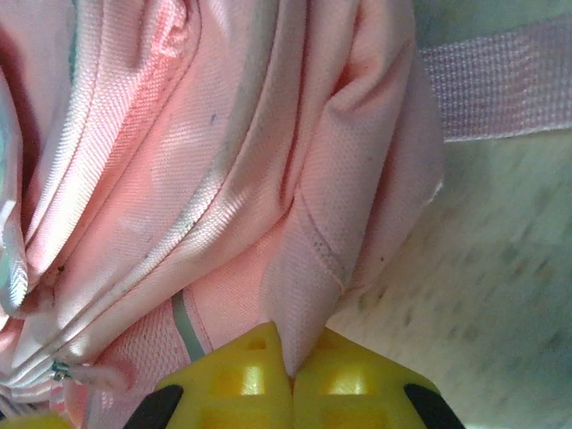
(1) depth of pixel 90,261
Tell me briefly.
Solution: Pixel 90,261 sits about 11.1 centimetres away.
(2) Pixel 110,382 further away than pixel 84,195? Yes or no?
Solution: Yes
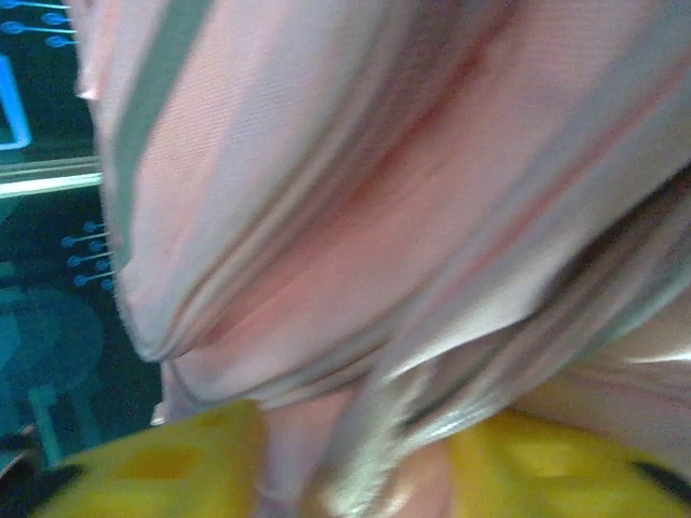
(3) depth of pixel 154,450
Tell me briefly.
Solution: Pixel 154,450 sits about 7.1 centimetres away.
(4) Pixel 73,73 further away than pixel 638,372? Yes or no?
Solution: Yes
